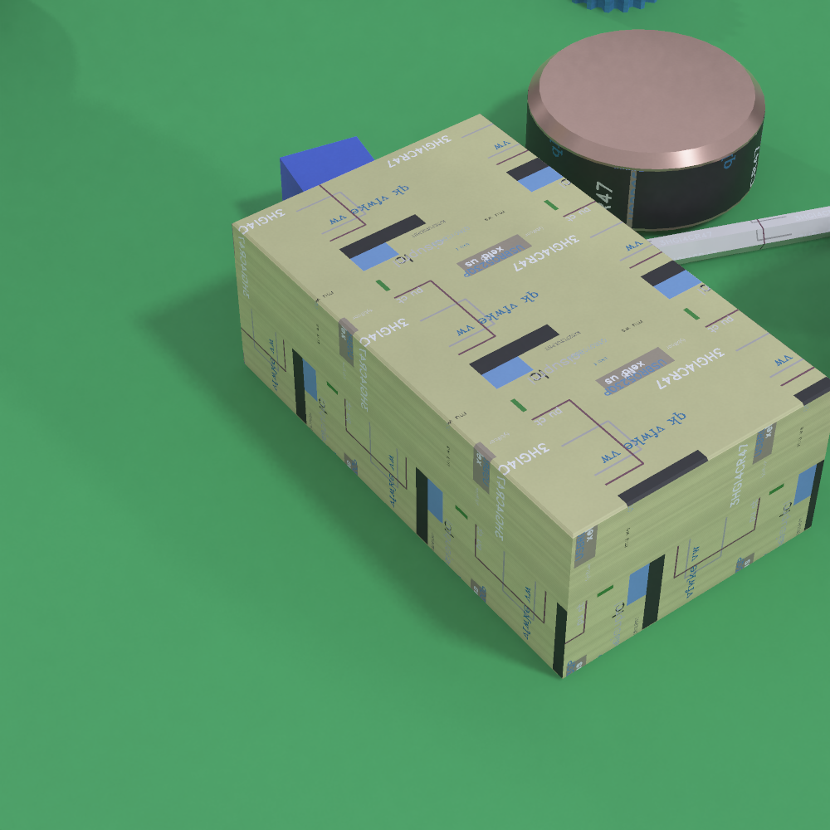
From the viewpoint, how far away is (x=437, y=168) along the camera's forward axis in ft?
2.050

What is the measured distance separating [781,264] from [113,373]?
0.234 m

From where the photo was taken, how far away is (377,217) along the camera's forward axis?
1.991 feet

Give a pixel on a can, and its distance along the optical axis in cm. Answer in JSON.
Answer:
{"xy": [649, 126], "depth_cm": 68.3}

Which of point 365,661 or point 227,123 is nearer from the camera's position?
point 365,661

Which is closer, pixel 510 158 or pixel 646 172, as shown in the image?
pixel 510 158

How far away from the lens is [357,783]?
526 mm

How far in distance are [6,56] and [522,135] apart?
211 millimetres

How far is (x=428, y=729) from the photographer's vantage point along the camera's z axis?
21.23 inches

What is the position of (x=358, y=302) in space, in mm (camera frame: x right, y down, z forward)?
(-17, -33, 578)

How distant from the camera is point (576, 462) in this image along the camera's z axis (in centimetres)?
52.9

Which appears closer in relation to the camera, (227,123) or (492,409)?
(492,409)

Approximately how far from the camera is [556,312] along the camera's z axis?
1.883ft

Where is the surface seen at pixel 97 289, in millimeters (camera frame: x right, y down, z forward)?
(-110, -43, 676)

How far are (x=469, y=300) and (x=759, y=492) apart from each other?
0.101 metres

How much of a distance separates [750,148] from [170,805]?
31.7 centimetres

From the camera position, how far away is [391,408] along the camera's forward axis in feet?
1.863

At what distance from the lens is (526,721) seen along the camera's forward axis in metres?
0.541
